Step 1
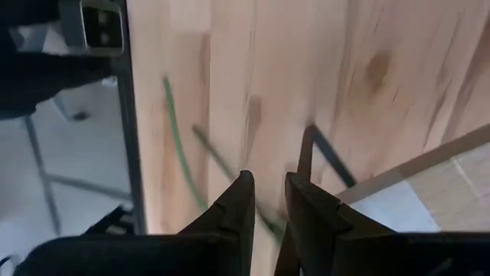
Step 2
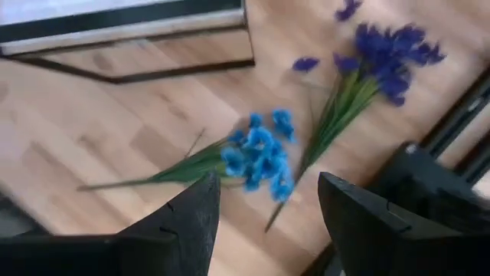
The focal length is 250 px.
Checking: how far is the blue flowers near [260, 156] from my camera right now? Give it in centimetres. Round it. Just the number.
26
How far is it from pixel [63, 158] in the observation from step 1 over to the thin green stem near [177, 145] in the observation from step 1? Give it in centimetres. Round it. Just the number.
167
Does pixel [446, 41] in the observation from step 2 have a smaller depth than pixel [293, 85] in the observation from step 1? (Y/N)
N
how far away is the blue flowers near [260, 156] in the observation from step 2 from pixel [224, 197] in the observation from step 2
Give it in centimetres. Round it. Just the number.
12
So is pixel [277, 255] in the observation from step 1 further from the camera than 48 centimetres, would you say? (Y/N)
N
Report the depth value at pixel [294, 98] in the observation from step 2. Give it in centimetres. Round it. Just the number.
33
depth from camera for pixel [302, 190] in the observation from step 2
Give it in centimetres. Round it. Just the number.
33
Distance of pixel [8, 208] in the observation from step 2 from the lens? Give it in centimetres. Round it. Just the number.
37
